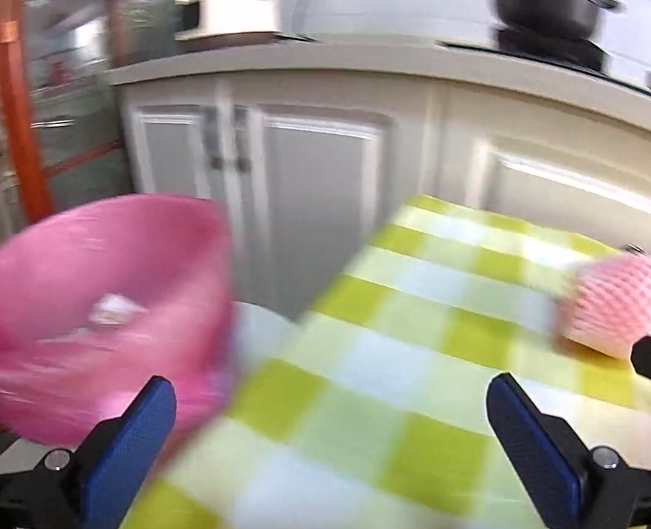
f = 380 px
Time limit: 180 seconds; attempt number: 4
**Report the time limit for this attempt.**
The time limit is 180 seconds.

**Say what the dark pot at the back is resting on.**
A black stove on the counter

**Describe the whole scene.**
A kitchen is seen from a gripper with two blue-padded fingers. A table with a green and white checked cloth stands beside a bin lined with a pink bag, and a pink and white object sits on the table. Behind them are pale cabinets under a curved countertop with a dark pot on it.

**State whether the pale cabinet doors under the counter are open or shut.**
Shut

**What's the range from the camera to the spot at pixel <228, 496>, in inches? Just the number.**
6.8

